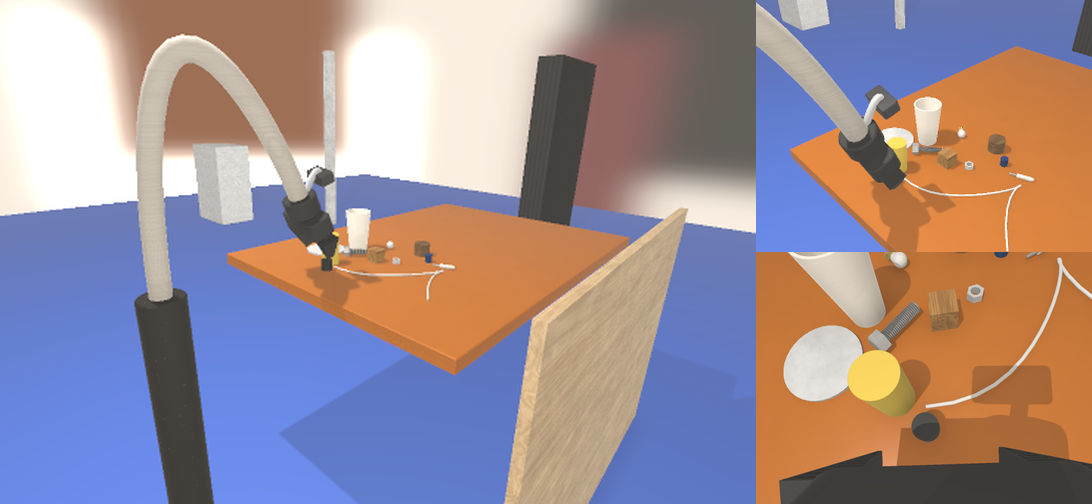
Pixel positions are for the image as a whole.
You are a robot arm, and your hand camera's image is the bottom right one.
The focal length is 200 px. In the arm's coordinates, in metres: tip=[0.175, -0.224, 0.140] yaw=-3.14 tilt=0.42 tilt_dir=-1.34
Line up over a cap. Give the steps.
Cap: at (925, 427)
Where the gripper would land: (942, 457)
Error right in the picture ≈ -0.013 m
Error up in the picture ≈ 0.028 m
Picture right, in the arm's axes = (cos(yaw), sin(yaw)) = (cos(-3.14), sin(-3.14)) = (-1.000, -0.002)
Picture up, in the arm's axes = (-sin(yaw), cos(yaw)) = (0.002, -1.000)
Move = error right × picture right + error up × picture up = -0.013 × (-1.000, -0.002) + 0.028 × (0.002, -1.000) = (0.013, -0.028) m
Target = tip + move = (0.175, -0.224) + (0.013, -0.028) = (0.188, -0.252) m
Distance to move = √(0.013² + (-0.028)²) = 0.031 m
Lined up before moving (within 0.02 m)? 0.031 ≥ 0.02, so no
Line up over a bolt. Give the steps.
Bolt: at (893, 328)
Where the gripper would land: (942, 457)
Error right in the picture ≈ -0.050 m
Error up in the picture ≈ 0.146 m
Picture right, in the arm's axes = (cos(yaw), sin(yaw)) = (cos(-3.14), sin(-3.14)) = (-1.000, -0.002)
Picture up, in the arm's axes = (-sin(yaw), cos(yaw)) = (0.002, -1.000)
Move = error right × picture right + error up × picture up = -0.050 × (-1.000, -0.002) + 0.146 × (0.002, -1.000) = (0.050, -0.146) m
Target = tip + move = (0.175, -0.224) + (0.050, -0.146) = (0.225, -0.370) m
Distance to move = √(0.050² + (-0.146)²) = 0.154 m
Lined up before moving (within 0.02 m)? 0.154 ≥ 0.02, so no
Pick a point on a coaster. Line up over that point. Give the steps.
Coaster: at (821, 363)
Where the gripper would land: (942, 457)
Error right in the picture ≈ -0.144 m
Error up in the picture ≈ 0.114 m
Picture right, in the arm's axes = (cos(yaw), sin(yaw)) = (cos(-3.14), sin(-3.14)) = (-1.000, -0.002)
Picture up, in the arm's axes = (-sin(yaw), cos(yaw)) = (0.002, -1.000)
Move = error right × picture right + error up × picture up = -0.144 × (-1.000, -0.002) + 0.114 × (0.002, -1.000) = (0.144, -0.114) m
Target = tip + move = (0.175, -0.224) + (0.144, -0.114) = (0.319, -0.338) m
Distance to move = √(0.144² + (-0.114)²) = 0.184 m
Lined up before moving (within 0.02 m)? 0.184 ≥ 0.02, so no
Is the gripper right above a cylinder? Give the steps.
Cylinder: at (881, 383)
Where the gripper would land: (942, 457)
Error right in the picture ≈ -0.041 m
Error up in the picture ≈ 0.057 m
Picture right, in the arm's axes = (cos(yaw), sin(yaw)) = (cos(-3.14), sin(-3.14)) = (-1.000, -0.002)
Picture up, in the arm's axes = (-sin(yaw), cos(yaw)) = (0.002, -1.000)
Move = error right × picture right + error up × picture up = -0.041 × (-1.000, -0.002) + 0.057 × (0.002, -1.000) = (0.041, -0.057) m
Target = tip + move = (0.175, -0.224) + (0.041, -0.057) = (0.216, -0.281) m
Distance to move = √(0.041² + (-0.057)²) = 0.070 m
Lined up (within 0.02 m)? 0.070 ≥ 0.02, so no
